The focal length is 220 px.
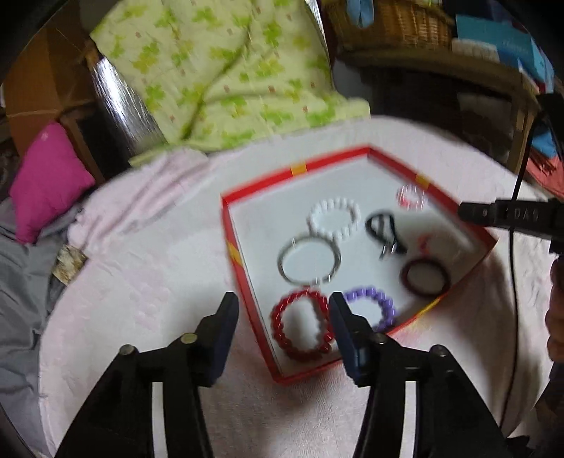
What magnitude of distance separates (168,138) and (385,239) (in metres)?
0.804

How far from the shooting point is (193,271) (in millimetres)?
259

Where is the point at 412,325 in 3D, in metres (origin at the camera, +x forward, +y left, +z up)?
(0.152, -0.113, -0.072)

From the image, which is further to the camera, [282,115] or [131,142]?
[131,142]

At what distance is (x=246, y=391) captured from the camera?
149 mm

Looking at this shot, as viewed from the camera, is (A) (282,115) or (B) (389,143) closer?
(B) (389,143)

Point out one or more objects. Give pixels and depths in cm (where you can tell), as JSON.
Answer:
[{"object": "dim wooden shelf", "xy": [440, 70]}, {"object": "magenta cushion", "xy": [46, 179]}, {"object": "shiny silver panel", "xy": [116, 102]}, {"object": "wicker basket", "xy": [394, 21]}, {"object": "light green quilt", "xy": [225, 70], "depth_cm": 60.4}]

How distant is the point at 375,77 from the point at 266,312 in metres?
1.129

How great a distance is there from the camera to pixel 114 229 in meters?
0.421

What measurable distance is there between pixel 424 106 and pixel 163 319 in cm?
111.3

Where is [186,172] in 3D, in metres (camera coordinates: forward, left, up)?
(0.459, 0.225, 0.165)

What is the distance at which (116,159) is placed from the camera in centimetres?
70.5

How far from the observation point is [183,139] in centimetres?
70.2

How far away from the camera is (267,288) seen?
0.210m

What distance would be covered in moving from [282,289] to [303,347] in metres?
0.062

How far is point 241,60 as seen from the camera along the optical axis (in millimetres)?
600

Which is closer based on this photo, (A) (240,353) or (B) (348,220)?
(A) (240,353)

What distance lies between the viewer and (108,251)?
1.258ft
